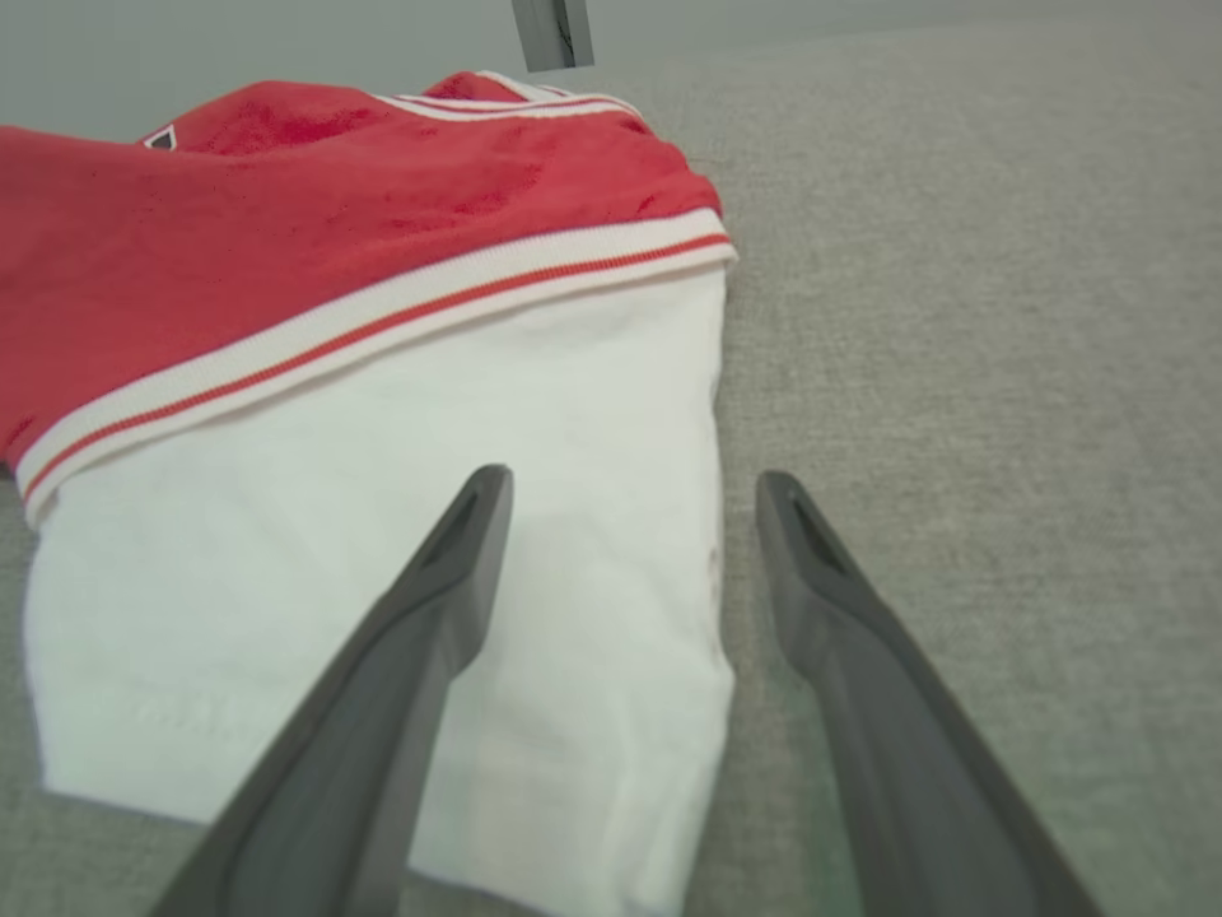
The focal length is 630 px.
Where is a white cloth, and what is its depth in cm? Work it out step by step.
Pixel: (228, 539)
Edges: (27, 603), (717, 590)
Size in the image = sqrt((717 - 27)**2 + (603 - 590)**2) = 690 px
Actual size ~ 11.7 cm
Distance from the camera = focal length * actual size / size in the image = 630 * 11.7 / 690 = 10.7 cm
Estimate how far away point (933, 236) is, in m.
0.16
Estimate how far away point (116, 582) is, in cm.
10.6
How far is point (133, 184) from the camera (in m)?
0.13
